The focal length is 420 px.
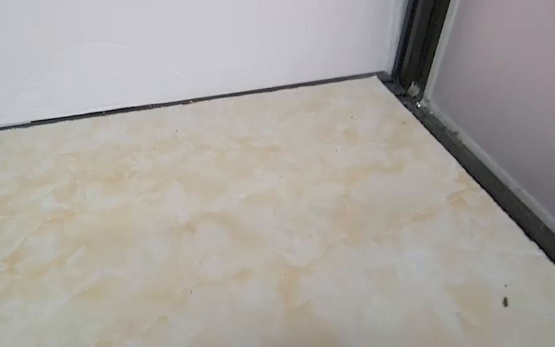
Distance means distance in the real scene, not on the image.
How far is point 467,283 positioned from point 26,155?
0.37 m

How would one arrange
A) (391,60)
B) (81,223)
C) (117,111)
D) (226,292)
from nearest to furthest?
(226,292)
(81,223)
(117,111)
(391,60)

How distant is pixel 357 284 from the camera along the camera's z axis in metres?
0.28

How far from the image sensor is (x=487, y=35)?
440 millimetres

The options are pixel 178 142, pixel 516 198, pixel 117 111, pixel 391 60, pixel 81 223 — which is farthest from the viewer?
pixel 391 60

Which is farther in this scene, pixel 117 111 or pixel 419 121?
pixel 117 111

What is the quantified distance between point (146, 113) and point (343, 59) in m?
0.24

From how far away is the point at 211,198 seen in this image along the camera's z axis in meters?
0.34

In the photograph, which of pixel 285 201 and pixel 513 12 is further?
pixel 513 12

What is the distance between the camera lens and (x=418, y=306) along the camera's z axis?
0.27 metres

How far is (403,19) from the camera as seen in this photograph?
1.694 feet

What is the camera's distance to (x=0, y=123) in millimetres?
430

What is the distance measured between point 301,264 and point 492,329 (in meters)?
0.11

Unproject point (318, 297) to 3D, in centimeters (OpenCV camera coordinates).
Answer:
(2.2, 7.3, 27.4)

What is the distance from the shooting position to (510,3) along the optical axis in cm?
41.0

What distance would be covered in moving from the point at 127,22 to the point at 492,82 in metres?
0.36

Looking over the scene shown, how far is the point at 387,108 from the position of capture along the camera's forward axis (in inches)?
17.45

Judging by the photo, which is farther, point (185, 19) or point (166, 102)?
point (166, 102)

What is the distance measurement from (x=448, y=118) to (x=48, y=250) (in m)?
0.42

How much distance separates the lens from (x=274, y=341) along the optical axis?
0.25 m

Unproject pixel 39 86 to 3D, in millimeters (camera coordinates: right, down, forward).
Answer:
(-264, -91, 428)

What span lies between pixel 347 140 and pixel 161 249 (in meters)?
0.20

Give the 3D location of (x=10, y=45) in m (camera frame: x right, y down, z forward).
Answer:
(-0.281, -0.127, 0.401)
